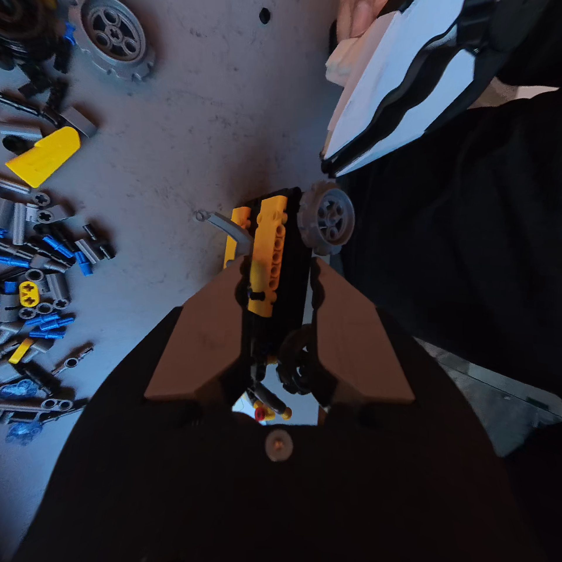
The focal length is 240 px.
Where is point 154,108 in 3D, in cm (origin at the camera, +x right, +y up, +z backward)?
(-8.4, 11.5, -15.7)

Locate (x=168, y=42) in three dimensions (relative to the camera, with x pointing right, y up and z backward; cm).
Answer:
(-7.4, 15.6, -15.4)

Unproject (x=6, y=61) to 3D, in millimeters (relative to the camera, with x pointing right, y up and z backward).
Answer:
(-139, 111, -119)

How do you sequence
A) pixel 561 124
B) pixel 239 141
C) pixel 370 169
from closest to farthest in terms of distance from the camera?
pixel 239 141, pixel 561 124, pixel 370 169

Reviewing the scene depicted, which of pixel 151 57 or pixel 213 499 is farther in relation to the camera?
pixel 151 57

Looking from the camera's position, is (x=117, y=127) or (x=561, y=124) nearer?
(x=117, y=127)

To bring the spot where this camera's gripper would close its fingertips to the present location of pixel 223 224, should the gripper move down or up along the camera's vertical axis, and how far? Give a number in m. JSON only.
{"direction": "up", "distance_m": 0.020}

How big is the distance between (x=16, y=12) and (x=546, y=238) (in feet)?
1.359

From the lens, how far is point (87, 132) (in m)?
0.138

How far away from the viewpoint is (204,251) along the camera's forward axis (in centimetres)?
19.0

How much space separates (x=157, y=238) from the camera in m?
0.172

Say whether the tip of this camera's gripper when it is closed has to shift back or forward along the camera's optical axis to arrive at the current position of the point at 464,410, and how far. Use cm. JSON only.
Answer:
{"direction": "back", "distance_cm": 9.2}

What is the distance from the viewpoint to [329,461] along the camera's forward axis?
0.047m

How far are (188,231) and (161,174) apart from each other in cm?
4.2

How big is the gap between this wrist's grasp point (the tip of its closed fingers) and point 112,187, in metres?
0.119

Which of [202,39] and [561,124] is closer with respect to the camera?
[202,39]

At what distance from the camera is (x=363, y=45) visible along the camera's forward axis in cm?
11.5

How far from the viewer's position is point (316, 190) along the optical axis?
0.405 feet

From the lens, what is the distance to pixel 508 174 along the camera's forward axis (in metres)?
0.251

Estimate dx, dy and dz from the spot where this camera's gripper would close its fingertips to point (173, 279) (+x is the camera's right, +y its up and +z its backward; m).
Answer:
(-0.083, -0.014, -0.030)

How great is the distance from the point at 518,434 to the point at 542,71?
4068 millimetres

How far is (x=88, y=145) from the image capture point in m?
0.144

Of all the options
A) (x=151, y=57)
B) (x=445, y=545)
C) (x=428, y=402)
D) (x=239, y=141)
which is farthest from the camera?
(x=239, y=141)

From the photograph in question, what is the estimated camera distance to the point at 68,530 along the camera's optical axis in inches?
1.56

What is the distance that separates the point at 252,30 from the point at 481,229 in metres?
0.295

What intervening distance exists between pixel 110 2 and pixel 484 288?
0.398 meters

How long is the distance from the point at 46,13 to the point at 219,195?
4.56 inches
